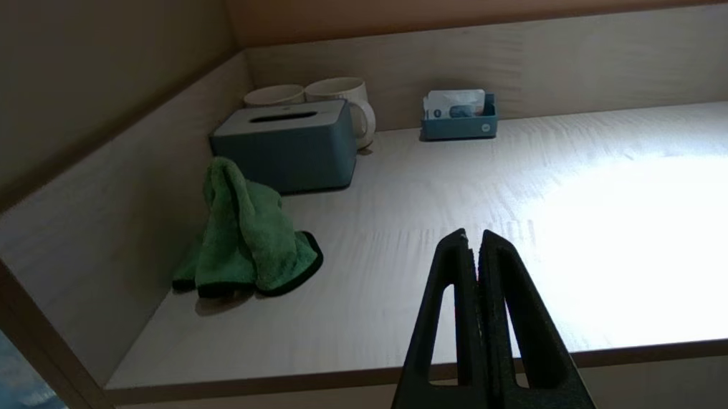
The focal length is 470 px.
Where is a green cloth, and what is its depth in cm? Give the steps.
Pixel: (250, 253)
Endpoints: (206, 225), (321, 262)
Size in pixels = √((321 − 206)² + (262 − 225)²) = 121 px
Actual size ≈ 11.4 cm
Distance = focal length × actual size / size in pixels = 470 × 11.4 / 121 = 44.3 cm
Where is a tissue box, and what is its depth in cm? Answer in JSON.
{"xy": [289, 144], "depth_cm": 57.6}
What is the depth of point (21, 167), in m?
0.328
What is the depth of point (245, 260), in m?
0.448
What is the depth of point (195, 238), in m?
0.520
